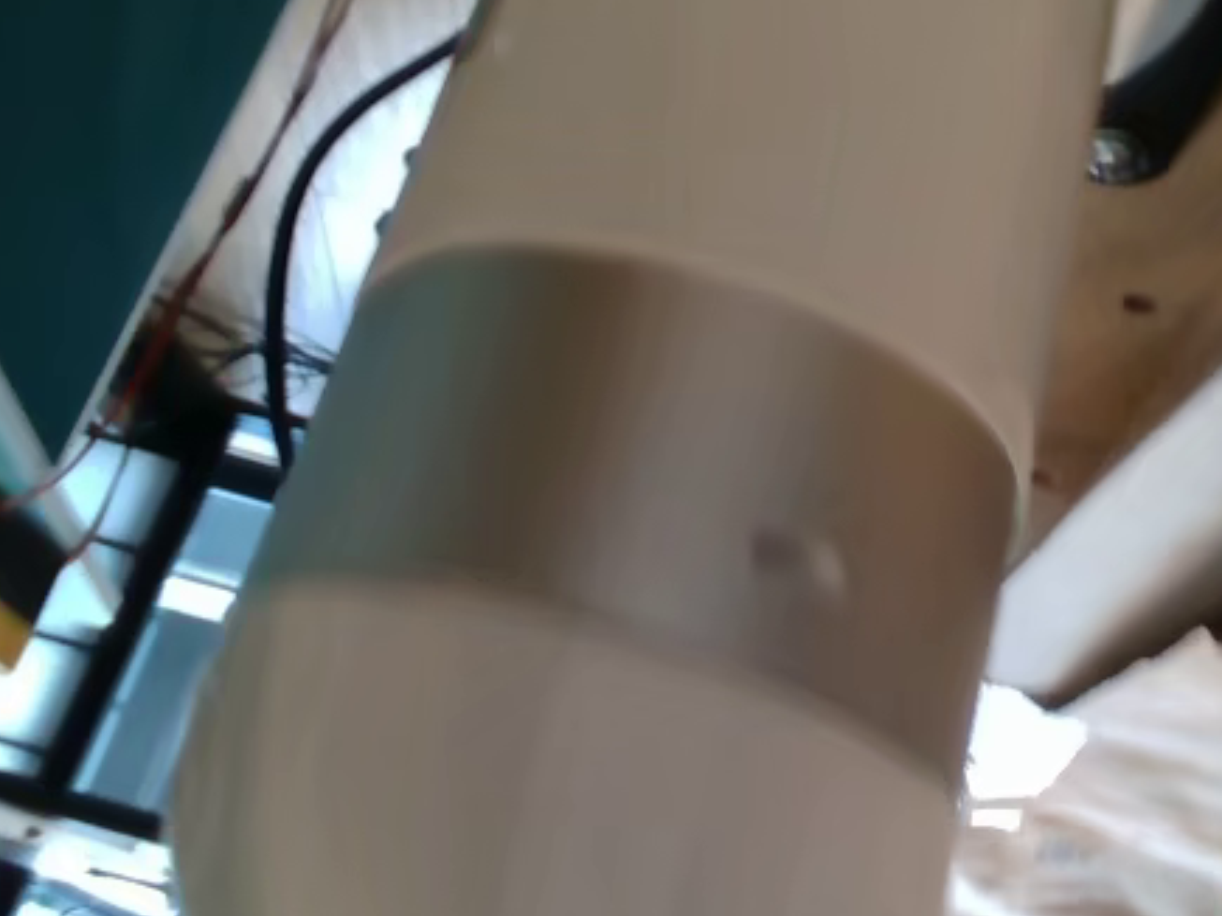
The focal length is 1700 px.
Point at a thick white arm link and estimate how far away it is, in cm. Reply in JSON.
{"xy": [639, 532], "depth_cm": 17.4}
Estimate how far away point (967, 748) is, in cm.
19.6
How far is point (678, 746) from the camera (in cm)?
16.7
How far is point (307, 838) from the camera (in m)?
0.164
